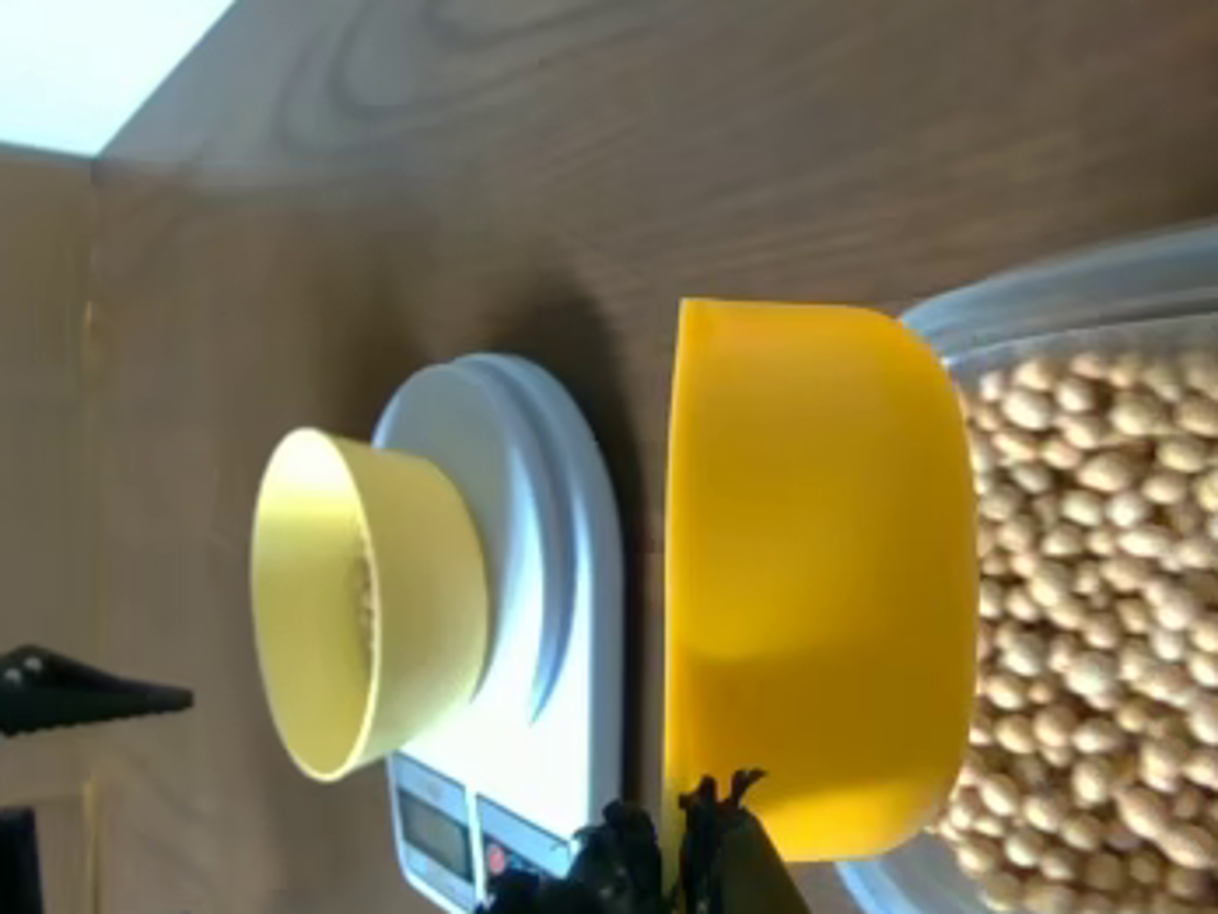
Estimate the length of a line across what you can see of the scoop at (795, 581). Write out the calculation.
Physical size ~ 3.2 cm
Edge pixels: (666, 581), (974, 581)
Size in the image = 974 - 666 = 308 px
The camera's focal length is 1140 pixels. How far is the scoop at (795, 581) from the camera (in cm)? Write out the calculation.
Distance from the camera = focal length * physical size / size in the image = 1140 * 3.2 / 308 = 11.8 cm
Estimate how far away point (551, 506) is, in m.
0.363
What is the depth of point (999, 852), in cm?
19.3
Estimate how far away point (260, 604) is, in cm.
43.4
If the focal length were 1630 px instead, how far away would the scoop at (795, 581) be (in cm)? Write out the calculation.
Distance from the camera = focal length * physical size / size in the image = 1630 * 3.2 / 308 = 16.9 cm
